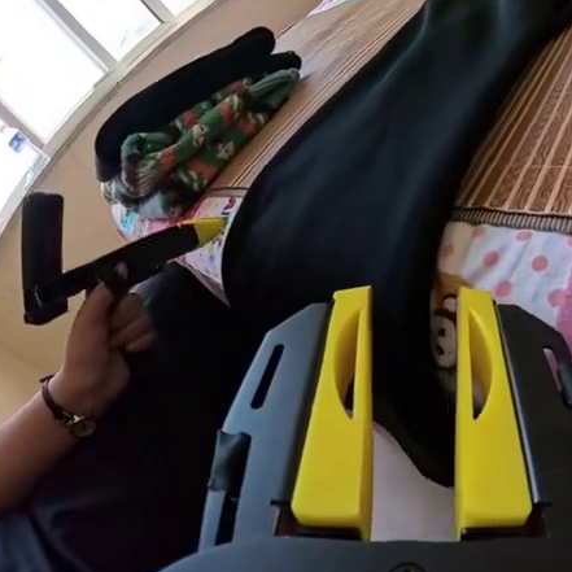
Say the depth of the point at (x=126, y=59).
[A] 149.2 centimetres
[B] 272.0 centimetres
A
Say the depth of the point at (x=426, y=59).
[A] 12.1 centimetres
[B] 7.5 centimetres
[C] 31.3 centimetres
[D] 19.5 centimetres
C
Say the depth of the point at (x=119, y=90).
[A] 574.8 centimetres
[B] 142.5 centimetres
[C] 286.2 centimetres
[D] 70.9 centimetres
B
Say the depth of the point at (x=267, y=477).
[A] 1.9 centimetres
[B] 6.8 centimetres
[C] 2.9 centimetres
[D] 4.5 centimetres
B
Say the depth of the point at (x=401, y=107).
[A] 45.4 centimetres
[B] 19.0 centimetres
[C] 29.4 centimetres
C
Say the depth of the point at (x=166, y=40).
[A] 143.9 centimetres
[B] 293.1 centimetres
A
